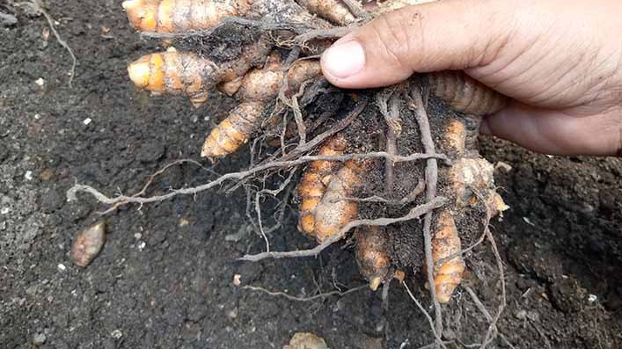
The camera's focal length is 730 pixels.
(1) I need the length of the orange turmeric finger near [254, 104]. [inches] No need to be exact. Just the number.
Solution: 2
